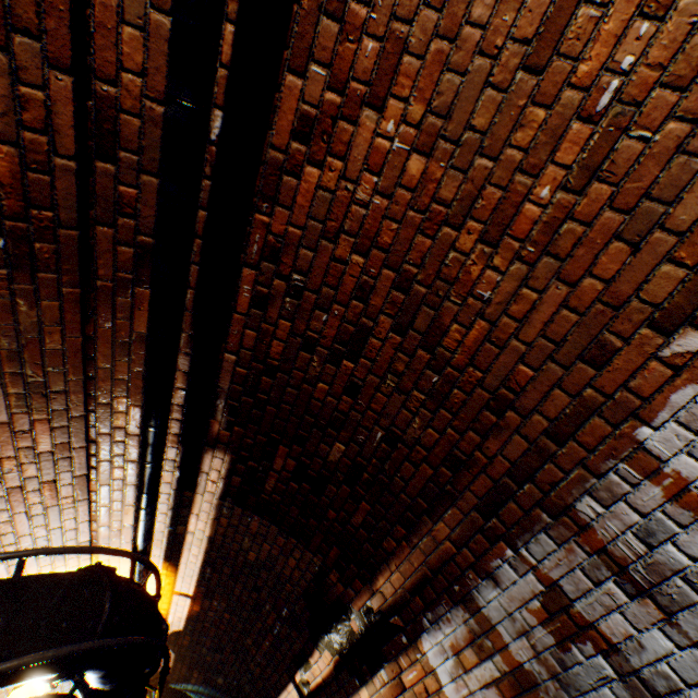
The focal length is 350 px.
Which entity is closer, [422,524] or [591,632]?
[591,632]

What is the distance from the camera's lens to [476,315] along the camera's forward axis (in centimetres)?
175

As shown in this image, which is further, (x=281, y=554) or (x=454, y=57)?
(x=281, y=554)

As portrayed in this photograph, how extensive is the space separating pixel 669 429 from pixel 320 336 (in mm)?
1672

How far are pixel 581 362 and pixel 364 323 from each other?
1077mm

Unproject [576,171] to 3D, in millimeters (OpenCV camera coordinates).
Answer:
(905, -706, 1390)

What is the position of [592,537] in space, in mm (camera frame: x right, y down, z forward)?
(1079, 833, 1545)

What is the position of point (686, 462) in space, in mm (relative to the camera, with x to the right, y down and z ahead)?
(1253, 423, 1296)

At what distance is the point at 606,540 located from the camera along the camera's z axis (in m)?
1.50

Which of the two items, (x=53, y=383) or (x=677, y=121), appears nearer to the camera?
(x=677, y=121)

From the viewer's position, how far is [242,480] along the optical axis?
9.69 ft

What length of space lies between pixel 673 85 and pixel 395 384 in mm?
1658

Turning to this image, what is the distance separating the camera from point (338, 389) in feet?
7.51

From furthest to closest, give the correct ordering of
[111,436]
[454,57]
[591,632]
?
1. [111,436]
2. [591,632]
3. [454,57]

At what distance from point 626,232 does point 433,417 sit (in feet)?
4.04

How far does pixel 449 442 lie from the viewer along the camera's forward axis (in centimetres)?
201

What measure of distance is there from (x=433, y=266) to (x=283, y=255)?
829 mm

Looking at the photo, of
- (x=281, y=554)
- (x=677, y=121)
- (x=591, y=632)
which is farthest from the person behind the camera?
(x=281, y=554)

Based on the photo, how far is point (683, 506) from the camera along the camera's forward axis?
4.29 feet

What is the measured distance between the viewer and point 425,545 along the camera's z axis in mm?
2250

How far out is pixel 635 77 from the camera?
4.05ft

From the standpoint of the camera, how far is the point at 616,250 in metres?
1.37

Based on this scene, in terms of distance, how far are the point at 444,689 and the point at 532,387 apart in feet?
6.86
